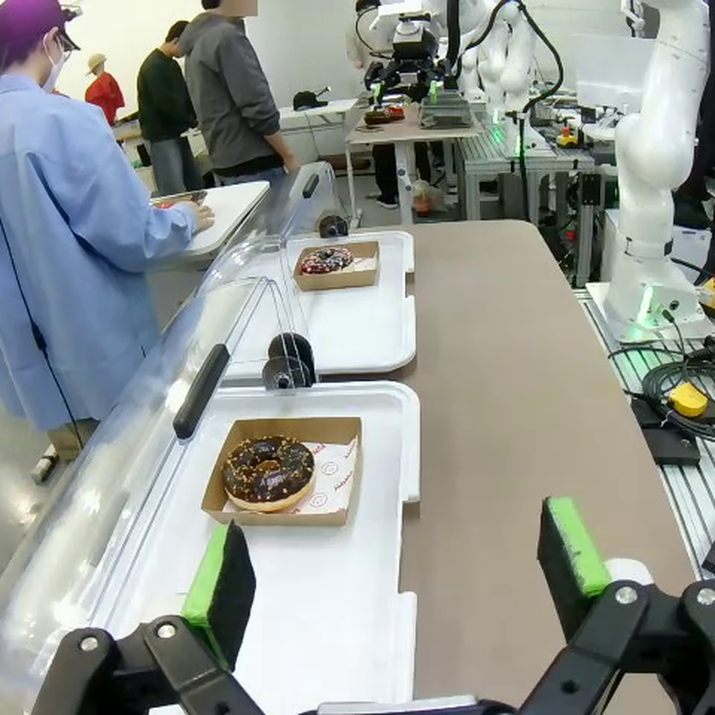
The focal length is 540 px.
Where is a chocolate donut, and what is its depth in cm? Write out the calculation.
Location: (267, 472)
Edge pixels: (222, 474), (313, 474)
Size in the image = 313 - 222 = 91 px
Real size: about 8.9 cm
Distance = focal length * real size / size in the image = 540 * 8.9 / 91 = 52.8 cm
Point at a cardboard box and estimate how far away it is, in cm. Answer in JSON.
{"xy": [334, 431], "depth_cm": 57.0}
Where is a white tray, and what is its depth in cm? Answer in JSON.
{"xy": [331, 633], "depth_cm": 39.1}
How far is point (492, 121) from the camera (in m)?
2.535
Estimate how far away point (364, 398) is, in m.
0.613
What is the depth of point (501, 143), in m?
2.335
